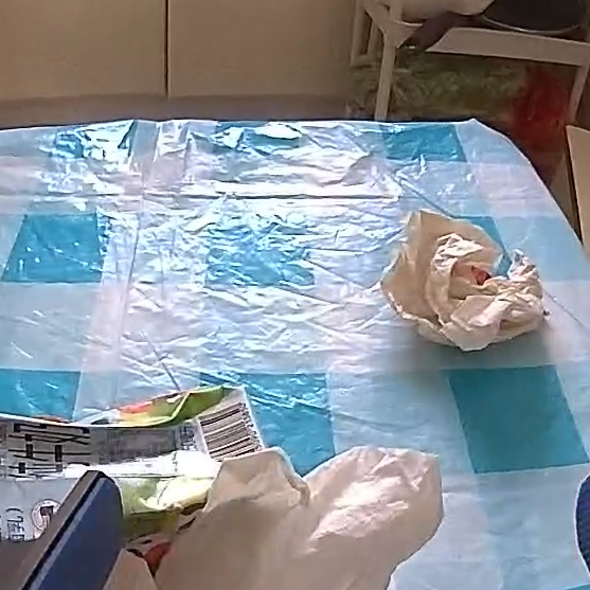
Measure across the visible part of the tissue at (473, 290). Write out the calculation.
True span ≈ 7.6 cm
Edges: (395, 258), (541, 319)
Apparent span = √((541 - 395)² + (319 - 258)²) = 158 px
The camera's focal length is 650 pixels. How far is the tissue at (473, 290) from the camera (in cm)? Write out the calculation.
Distance from the camera = focal length · true span / apparent span = 650 · 7.6 / 158 = 31.3 cm
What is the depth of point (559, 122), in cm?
104.3
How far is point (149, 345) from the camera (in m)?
0.288
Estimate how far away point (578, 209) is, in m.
0.722
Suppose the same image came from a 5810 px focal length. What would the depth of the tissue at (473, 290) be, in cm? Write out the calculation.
Distance from the camera = focal length · true span / apparent span = 5810 · 7.6 / 158 = 279.5 cm
